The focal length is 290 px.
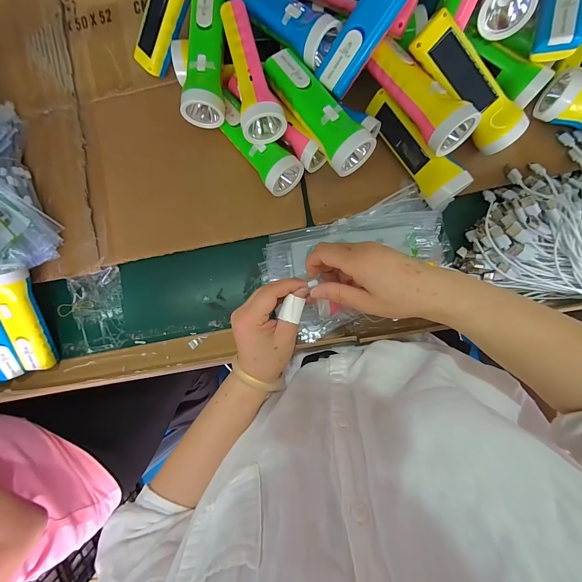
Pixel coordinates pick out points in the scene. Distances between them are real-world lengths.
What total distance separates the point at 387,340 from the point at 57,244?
1.633 feet

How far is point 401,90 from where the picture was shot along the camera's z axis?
0.334 m

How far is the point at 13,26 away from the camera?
435mm

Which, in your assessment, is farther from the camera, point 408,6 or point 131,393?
point 131,393

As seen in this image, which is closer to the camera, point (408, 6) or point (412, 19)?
point (408, 6)

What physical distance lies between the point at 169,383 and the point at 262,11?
779mm

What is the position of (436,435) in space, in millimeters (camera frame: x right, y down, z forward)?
(109, 108, 218)

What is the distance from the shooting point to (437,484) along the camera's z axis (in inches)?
7.58

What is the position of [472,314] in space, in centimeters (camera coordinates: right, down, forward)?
(16.5, 2.2, 26.5)

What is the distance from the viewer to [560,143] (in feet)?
1.226

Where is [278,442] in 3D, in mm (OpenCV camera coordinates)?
(-11, 136, 261)

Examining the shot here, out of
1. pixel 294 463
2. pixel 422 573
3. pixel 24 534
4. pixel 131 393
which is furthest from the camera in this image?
pixel 131 393

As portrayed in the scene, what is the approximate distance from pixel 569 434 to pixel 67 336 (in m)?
0.662

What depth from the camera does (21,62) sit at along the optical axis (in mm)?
445

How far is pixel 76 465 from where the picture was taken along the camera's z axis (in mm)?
620

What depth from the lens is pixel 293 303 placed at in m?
0.314

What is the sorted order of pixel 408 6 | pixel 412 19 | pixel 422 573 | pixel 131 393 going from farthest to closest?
pixel 131 393 > pixel 412 19 > pixel 408 6 > pixel 422 573

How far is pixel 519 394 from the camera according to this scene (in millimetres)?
341

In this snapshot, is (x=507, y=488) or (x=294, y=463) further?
(x=294, y=463)

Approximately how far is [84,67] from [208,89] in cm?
24.2

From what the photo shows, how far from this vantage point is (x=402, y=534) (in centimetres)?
18.1

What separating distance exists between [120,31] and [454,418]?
25.99 inches

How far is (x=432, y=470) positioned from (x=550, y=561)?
6.4 cm
